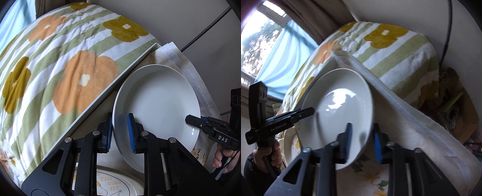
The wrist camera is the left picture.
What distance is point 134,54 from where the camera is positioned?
0.401m

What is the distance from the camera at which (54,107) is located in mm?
256

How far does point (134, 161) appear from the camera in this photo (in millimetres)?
92

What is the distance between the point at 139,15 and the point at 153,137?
0.779 meters

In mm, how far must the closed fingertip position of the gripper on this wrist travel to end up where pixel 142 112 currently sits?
34

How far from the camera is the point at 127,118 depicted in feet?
0.395

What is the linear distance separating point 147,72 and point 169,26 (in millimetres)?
593

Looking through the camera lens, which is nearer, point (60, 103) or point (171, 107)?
point (171, 107)

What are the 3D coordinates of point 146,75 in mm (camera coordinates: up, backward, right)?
(27, -137, 40)

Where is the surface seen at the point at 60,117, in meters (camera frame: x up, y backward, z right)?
(-0.082, -0.253, -0.197)

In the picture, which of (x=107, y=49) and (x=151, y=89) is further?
(x=107, y=49)

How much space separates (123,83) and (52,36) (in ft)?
1.692

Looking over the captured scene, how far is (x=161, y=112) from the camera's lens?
0.136 meters

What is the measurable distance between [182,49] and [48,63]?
0.779 meters

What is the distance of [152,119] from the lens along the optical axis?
0.131 meters

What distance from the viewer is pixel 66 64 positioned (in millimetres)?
320

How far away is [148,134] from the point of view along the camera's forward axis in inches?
2.88

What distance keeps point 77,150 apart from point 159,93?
13.9cm

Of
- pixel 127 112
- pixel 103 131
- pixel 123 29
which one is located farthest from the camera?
pixel 123 29

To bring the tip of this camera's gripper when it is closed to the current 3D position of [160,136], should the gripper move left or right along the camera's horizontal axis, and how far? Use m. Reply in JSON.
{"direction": "right", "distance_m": 0.064}

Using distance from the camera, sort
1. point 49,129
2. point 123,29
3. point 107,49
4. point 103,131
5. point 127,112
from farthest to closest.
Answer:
1. point 123,29
2. point 107,49
3. point 49,129
4. point 127,112
5. point 103,131

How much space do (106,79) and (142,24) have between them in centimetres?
58.0

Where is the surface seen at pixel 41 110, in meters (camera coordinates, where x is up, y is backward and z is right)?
(-0.061, -0.233, -0.276)

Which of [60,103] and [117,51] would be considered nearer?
[60,103]

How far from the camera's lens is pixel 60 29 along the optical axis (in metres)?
0.351

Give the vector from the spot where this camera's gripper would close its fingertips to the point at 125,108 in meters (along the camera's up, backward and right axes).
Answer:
(0.014, 0.007, 0.007)

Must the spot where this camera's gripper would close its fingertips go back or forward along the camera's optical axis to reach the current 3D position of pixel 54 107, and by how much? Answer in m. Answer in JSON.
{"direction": "forward", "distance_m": 0.124}
